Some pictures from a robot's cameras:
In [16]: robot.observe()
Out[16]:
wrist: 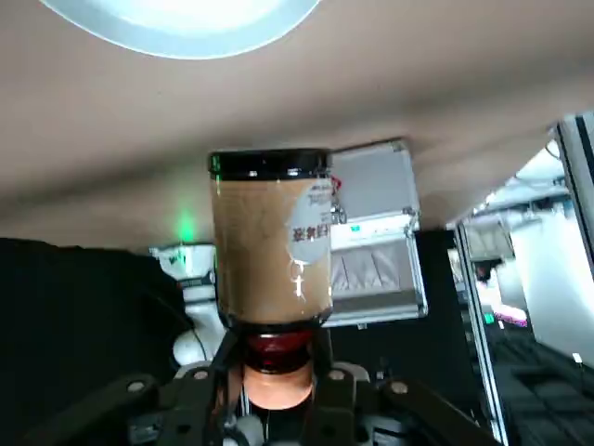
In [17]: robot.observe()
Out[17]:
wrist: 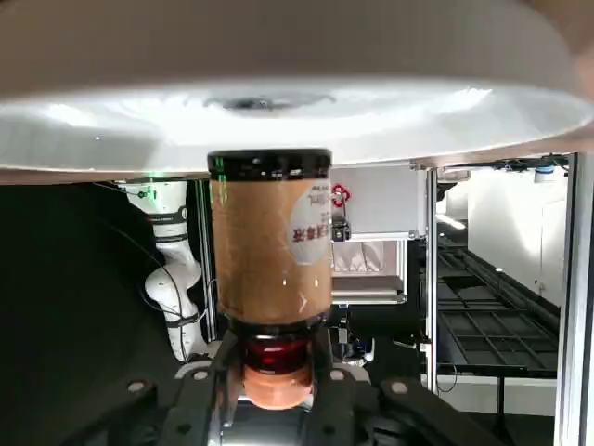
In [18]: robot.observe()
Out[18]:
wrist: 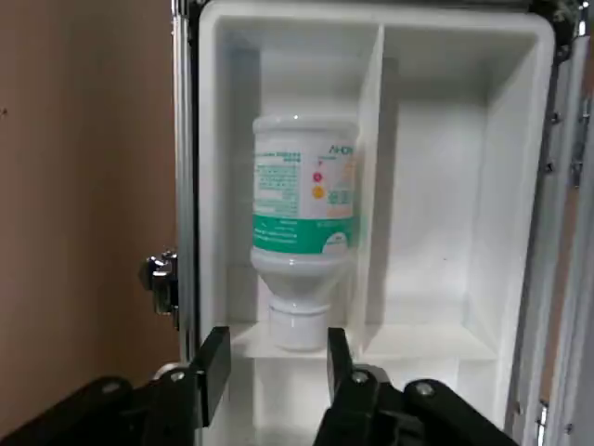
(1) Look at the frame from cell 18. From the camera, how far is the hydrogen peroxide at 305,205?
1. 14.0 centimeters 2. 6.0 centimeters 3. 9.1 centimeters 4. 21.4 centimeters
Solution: 1
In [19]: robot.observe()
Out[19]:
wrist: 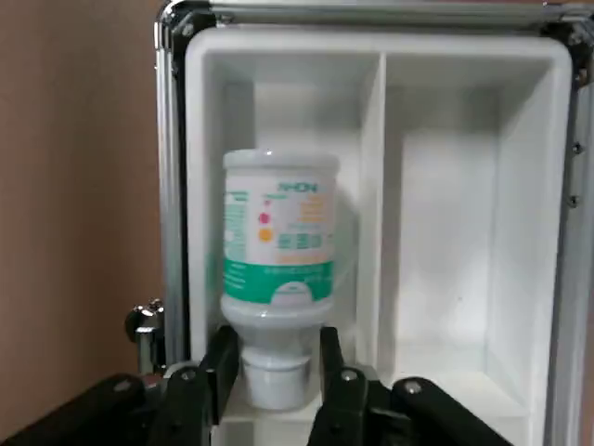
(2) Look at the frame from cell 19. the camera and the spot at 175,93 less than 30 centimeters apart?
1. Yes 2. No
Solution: 1
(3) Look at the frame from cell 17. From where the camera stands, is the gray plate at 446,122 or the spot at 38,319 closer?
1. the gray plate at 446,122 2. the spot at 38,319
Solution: 1
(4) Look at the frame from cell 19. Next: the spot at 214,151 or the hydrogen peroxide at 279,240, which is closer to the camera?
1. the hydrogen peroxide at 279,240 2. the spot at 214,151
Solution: 1
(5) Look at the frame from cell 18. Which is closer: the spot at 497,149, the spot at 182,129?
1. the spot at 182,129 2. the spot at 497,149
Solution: 1
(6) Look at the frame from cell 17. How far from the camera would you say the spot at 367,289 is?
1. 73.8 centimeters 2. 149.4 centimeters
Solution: 1
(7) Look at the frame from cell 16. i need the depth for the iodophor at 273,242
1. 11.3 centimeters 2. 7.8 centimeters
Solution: 1
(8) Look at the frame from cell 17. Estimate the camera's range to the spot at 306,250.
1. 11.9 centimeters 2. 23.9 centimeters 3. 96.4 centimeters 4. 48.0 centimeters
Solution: 1
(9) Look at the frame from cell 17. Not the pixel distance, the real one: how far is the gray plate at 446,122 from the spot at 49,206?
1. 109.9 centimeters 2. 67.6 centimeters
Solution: 1
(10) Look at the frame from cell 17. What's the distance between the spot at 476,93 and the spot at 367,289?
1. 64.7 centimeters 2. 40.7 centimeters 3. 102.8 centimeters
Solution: 1
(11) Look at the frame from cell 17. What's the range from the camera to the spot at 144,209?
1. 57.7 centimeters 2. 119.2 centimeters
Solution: 2
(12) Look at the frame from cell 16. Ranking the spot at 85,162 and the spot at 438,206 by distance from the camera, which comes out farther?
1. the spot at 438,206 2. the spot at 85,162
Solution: 1
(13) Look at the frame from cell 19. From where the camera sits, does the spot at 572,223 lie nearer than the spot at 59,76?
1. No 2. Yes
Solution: 2
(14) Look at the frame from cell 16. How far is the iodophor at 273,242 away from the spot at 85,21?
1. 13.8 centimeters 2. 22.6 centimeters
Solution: 2
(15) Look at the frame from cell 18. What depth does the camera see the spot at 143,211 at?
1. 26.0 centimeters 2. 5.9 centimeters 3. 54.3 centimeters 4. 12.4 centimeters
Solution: 1
